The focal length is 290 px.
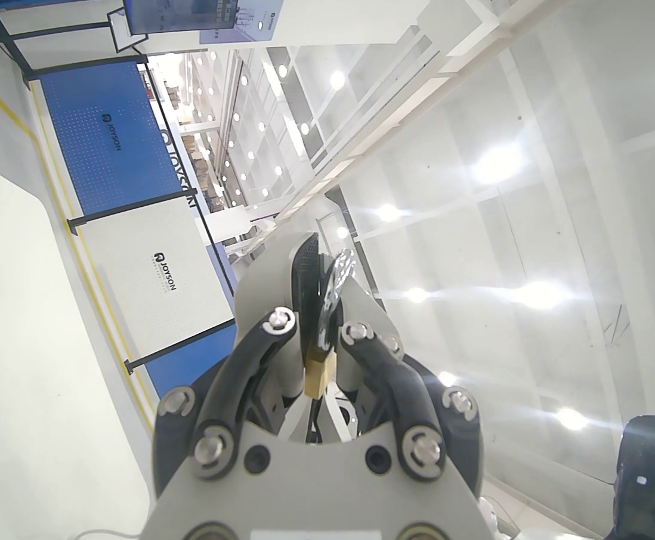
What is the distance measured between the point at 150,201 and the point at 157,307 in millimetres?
1039

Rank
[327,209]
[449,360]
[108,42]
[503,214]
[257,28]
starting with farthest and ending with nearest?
[327,209] → [449,360] → [503,214] → [257,28] → [108,42]

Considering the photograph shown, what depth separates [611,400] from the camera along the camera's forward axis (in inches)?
197.22

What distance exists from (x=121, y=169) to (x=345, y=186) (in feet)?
22.054

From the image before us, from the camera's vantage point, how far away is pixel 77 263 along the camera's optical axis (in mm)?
2415

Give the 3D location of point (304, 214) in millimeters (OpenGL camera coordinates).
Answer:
(-832, 2007, -10339)

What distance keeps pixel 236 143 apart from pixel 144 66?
25.343 ft

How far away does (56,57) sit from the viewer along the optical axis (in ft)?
7.372

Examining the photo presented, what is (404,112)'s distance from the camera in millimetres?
5910

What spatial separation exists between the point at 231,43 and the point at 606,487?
1004.7 centimetres

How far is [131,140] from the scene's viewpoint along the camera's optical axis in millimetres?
2642

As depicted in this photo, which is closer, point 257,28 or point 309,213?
point 257,28

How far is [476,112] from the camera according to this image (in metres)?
5.150

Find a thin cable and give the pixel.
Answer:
(107, 533)

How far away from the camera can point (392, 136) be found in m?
6.625

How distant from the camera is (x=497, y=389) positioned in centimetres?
691.1

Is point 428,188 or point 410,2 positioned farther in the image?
point 428,188

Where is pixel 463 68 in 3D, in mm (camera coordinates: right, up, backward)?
(2354, 3484, -4716)
